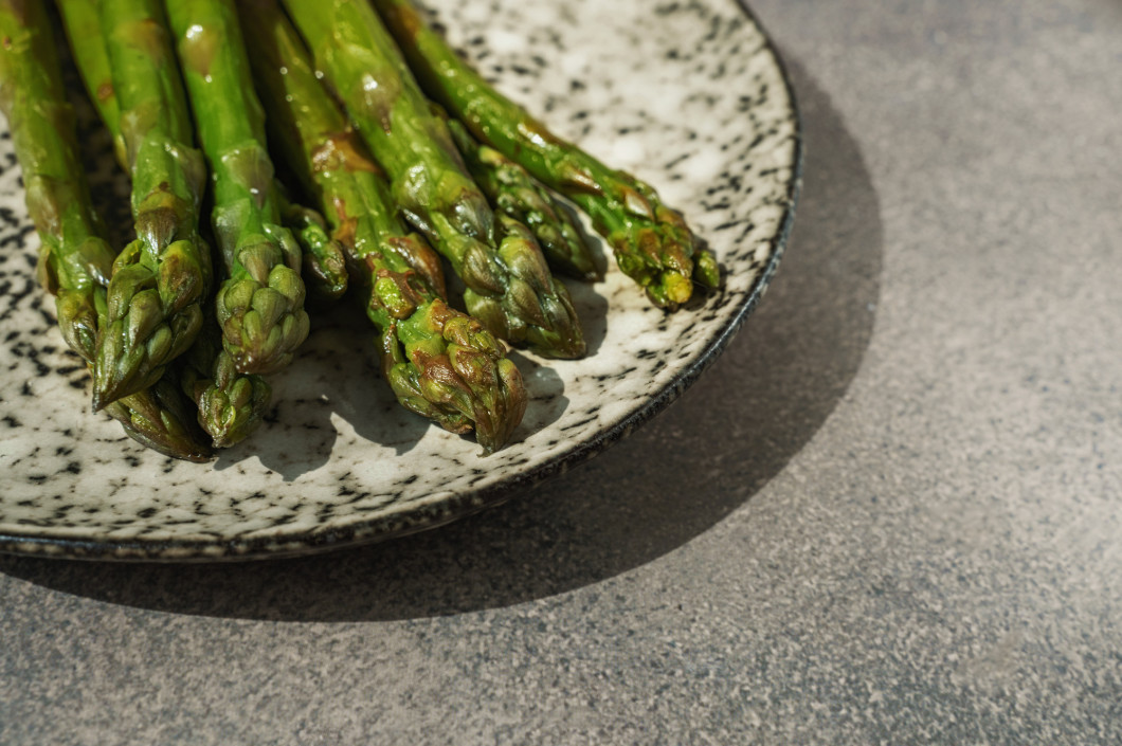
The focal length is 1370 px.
width across the asparagus spear at (527,205) (centimeters)	1.0
the asparagus spear at (527,205) distance from lens (centimeters)	30.9
